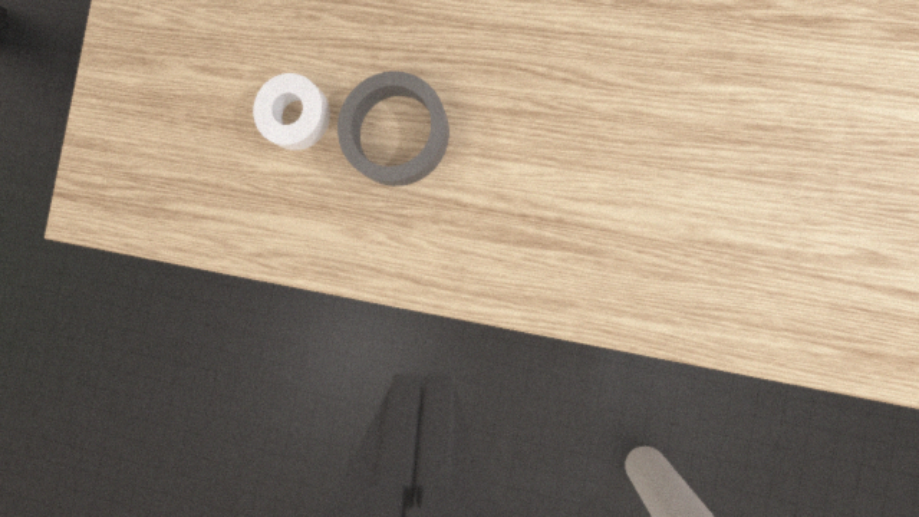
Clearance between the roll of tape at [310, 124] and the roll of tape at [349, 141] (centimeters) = 2
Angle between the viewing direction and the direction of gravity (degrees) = 7
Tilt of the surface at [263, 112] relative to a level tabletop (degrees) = 0
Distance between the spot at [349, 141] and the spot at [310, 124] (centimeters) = 5
